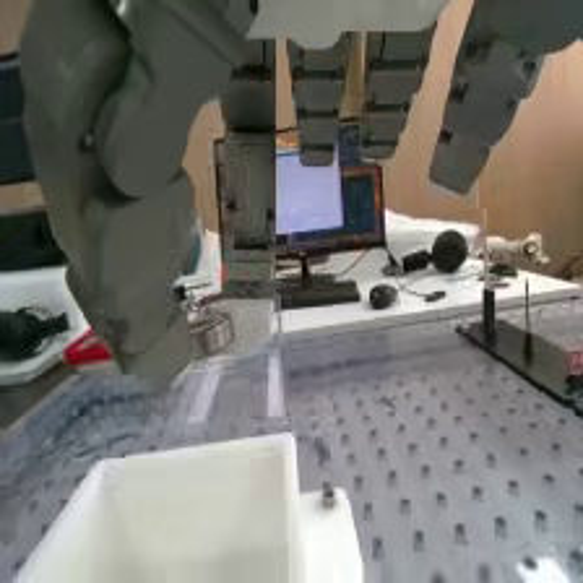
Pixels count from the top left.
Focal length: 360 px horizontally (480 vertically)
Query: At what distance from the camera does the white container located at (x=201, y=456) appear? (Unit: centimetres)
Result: Approximately 18.7 centimetres.
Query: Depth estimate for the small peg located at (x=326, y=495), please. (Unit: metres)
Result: Approximately 0.226 metres.
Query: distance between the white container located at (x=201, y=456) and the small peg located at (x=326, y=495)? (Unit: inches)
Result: Approximately 3.4 inches.
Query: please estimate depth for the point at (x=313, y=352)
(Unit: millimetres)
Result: Approximately 477 millimetres.
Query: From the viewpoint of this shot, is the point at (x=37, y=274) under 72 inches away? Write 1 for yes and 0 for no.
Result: 1
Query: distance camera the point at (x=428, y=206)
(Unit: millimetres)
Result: Approximately 2660 millimetres.
